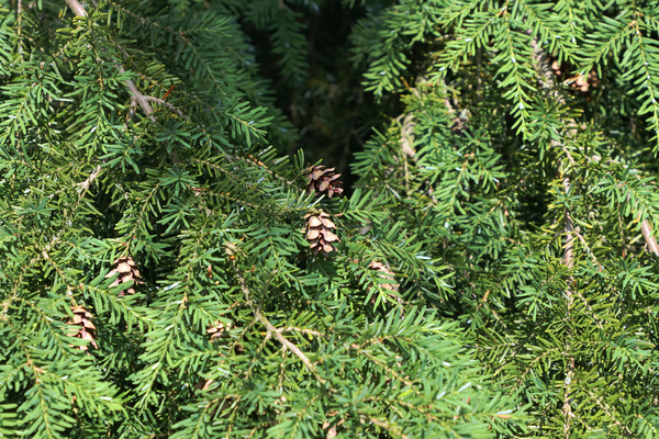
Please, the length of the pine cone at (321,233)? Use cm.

Around 2.0 centimeters.

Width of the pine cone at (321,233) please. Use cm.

Around 1.4 centimeters.

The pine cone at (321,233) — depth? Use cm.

Around 29.7 centimeters.

